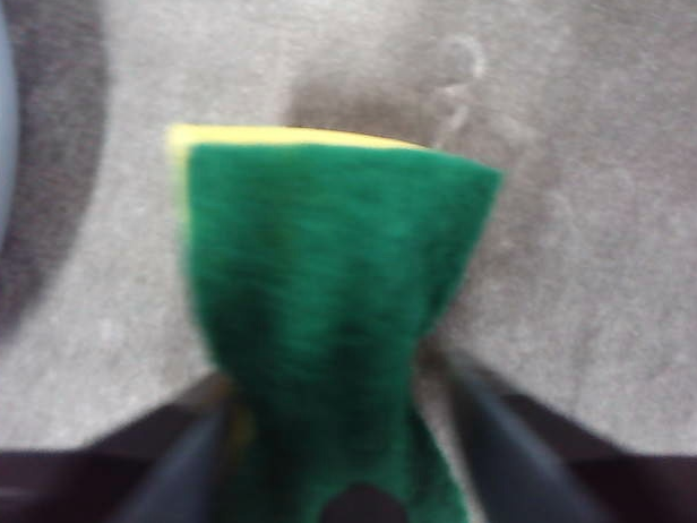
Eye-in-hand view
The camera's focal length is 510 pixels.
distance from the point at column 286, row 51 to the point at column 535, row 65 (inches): 2.5
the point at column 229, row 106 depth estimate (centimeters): 13.5
